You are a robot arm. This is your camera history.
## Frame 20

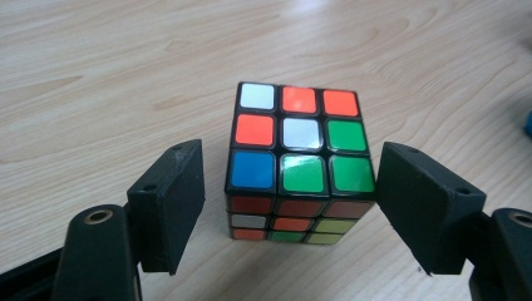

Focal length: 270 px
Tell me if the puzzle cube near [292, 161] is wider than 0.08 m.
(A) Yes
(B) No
B
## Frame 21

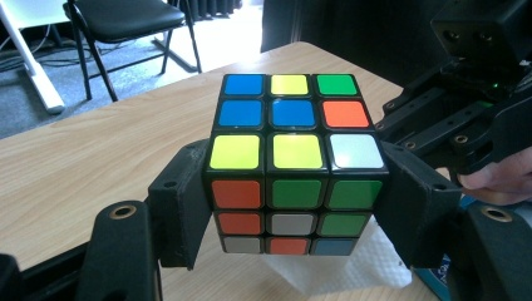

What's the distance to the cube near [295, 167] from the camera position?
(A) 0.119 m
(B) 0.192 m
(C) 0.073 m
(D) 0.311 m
C
